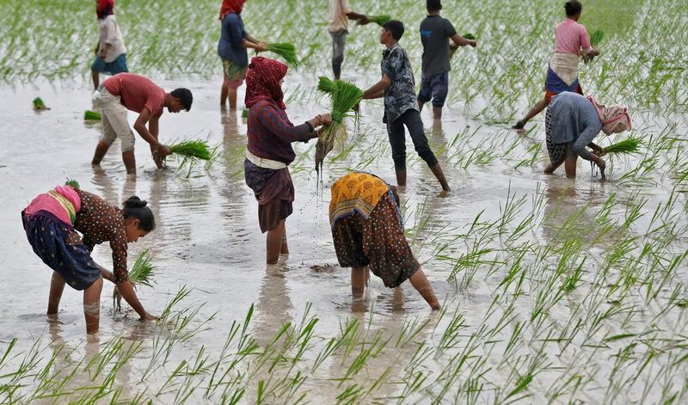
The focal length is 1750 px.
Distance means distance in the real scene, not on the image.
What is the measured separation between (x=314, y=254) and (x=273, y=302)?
1569mm

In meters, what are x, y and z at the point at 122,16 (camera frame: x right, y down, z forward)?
(-3.73, -3.13, 29.39)

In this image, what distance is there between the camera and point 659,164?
13.3 metres

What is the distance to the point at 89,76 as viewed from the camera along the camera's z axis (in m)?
22.2

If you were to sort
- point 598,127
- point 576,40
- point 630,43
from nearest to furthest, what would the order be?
point 598,127, point 576,40, point 630,43

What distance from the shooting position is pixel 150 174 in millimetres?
13750

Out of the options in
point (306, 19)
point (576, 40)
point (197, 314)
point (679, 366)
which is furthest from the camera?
point (306, 19)

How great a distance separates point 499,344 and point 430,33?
8763 millimetres

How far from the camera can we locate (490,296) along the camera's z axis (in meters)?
8.58

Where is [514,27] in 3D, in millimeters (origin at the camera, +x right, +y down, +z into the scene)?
(2516, -2585, 25734)

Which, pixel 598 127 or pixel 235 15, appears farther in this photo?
pixel 235 15

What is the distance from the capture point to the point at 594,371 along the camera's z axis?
6.72 m

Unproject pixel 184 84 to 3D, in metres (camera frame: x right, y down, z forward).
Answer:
(-1.91, -1.41, 20.94)

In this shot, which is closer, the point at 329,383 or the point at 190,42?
the point at 329,383

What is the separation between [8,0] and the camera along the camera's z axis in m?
32.1

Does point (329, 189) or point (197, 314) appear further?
point (329, 189)

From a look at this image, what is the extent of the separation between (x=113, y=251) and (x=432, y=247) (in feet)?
9.62

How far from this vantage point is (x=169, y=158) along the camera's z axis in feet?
47.9

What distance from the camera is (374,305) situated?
27.6ft

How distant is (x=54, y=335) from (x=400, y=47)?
444 cm

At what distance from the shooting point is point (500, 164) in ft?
45.9

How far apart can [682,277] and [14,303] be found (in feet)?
10.9

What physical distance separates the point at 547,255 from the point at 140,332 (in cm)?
266
